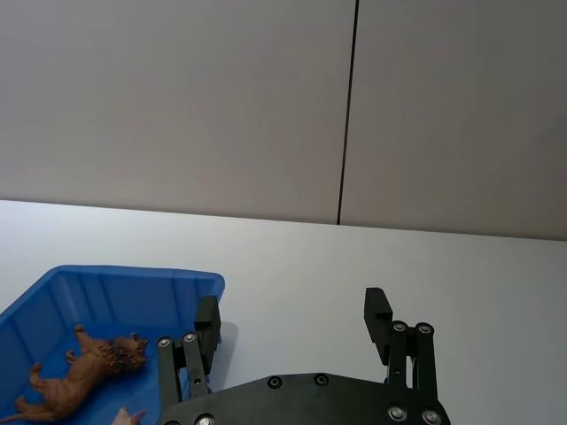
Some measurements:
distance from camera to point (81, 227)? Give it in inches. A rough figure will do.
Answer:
22
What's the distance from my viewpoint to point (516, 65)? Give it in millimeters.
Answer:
440
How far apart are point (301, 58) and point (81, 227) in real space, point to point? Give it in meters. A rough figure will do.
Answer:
0.43
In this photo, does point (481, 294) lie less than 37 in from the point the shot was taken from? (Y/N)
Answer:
Y
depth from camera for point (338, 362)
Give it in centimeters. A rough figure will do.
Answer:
34
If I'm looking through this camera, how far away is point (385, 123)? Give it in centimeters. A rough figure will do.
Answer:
50
